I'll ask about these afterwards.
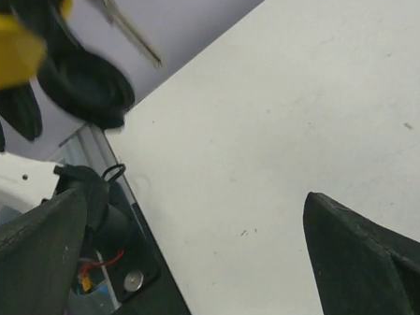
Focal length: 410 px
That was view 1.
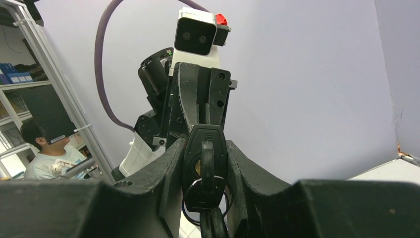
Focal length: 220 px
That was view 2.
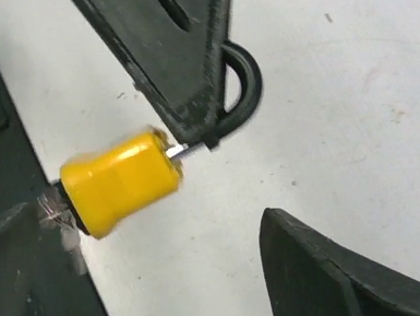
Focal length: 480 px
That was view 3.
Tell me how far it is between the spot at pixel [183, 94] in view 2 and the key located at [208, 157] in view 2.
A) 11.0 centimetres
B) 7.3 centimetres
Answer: A)
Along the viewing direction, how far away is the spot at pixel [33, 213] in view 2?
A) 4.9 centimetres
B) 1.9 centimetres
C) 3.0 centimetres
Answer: C)
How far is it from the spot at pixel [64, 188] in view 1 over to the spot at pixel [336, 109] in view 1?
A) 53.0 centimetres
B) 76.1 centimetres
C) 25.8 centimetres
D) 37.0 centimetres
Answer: D)
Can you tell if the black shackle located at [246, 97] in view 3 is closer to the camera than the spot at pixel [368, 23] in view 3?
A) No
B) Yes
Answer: B)
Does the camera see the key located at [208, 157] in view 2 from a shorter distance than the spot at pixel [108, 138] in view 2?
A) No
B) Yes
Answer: B)
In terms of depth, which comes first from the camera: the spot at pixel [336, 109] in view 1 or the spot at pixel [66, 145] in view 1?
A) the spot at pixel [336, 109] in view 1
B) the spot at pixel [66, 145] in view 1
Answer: A)
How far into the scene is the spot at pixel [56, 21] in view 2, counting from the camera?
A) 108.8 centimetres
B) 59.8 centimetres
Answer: B)
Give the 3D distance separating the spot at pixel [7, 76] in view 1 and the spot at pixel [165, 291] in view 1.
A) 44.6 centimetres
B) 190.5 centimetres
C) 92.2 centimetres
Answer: A)
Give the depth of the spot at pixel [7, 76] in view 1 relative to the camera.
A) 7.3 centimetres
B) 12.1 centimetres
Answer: B)
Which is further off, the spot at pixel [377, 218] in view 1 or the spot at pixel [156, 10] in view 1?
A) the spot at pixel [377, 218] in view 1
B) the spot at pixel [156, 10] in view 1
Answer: B)
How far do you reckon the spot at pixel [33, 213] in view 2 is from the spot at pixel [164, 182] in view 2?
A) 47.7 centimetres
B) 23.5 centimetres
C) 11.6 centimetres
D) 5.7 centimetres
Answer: D)
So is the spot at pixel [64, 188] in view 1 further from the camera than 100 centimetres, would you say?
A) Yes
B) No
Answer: B)
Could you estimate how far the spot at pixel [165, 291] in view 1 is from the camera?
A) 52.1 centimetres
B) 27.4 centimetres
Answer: A)
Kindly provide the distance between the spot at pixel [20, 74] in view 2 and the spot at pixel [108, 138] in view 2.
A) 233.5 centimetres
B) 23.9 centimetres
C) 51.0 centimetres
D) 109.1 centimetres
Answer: A)
